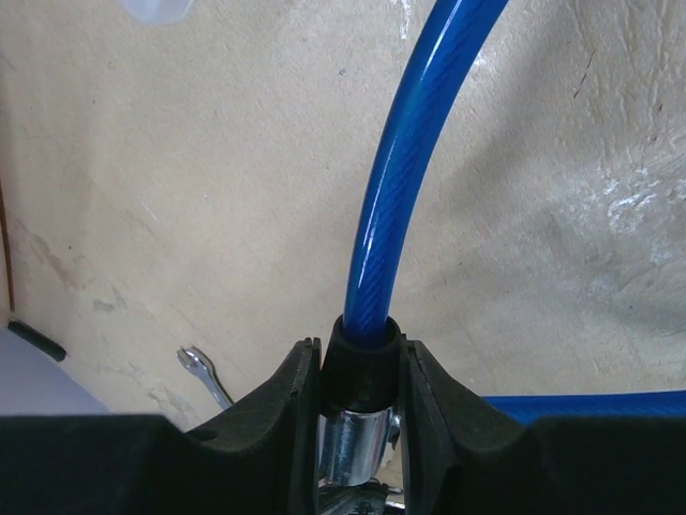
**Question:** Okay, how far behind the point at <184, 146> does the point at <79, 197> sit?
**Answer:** My estimate is 8.6 centimeters.

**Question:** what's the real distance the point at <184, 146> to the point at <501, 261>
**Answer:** roughly 16.2 centimeters

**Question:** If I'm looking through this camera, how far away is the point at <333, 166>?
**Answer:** I'd say 19.7 centimeters.

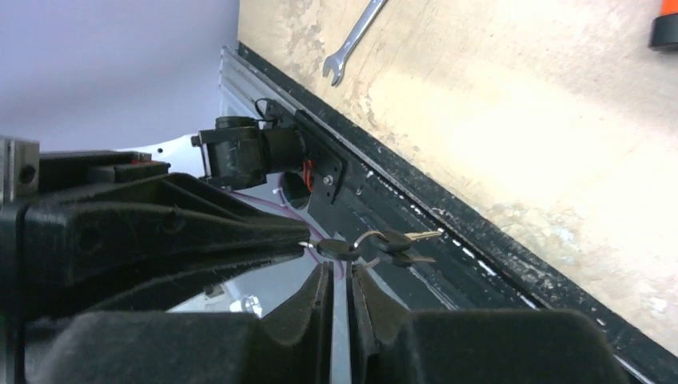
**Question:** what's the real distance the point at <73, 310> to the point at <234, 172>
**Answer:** roughly 31.2 centimeters

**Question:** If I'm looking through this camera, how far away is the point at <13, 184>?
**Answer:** I'd say 9.6 centimeters.

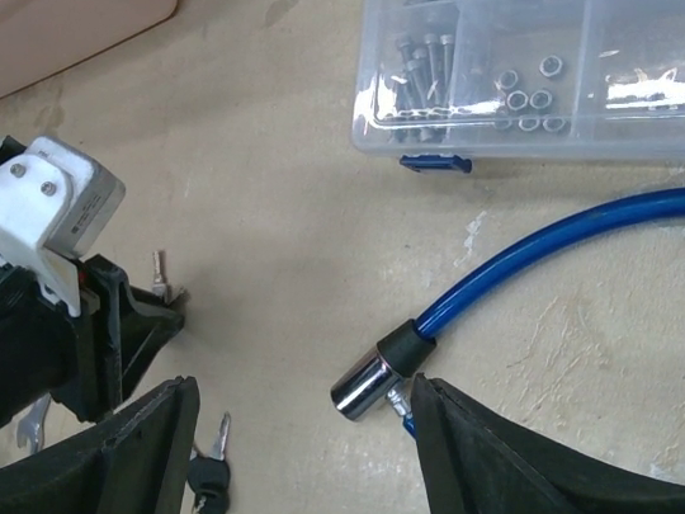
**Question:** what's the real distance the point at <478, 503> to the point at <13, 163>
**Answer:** roughly 22.4 centimeters

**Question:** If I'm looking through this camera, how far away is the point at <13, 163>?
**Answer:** I'd say 22.5 centimeters.

